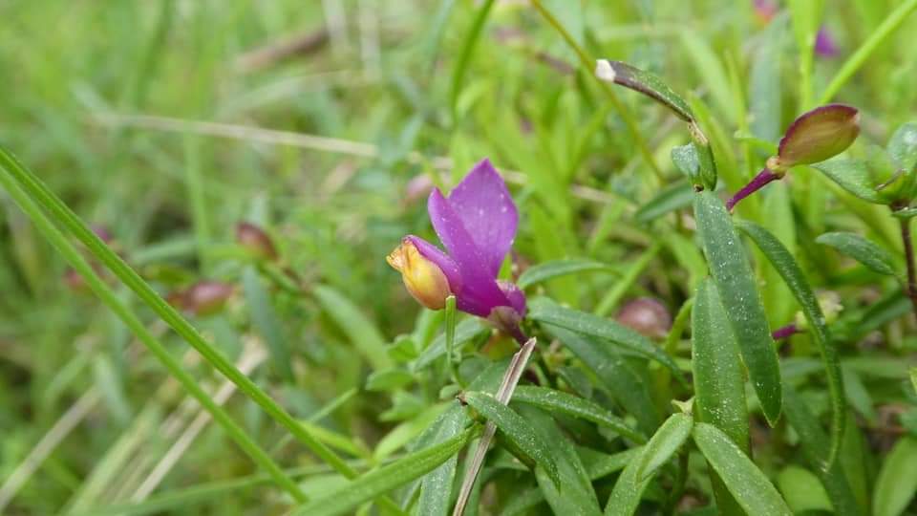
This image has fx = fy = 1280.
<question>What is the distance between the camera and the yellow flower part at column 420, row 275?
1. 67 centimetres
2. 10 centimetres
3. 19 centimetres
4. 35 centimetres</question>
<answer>2</answer>
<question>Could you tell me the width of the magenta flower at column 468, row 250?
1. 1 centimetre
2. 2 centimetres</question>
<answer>1</answer>
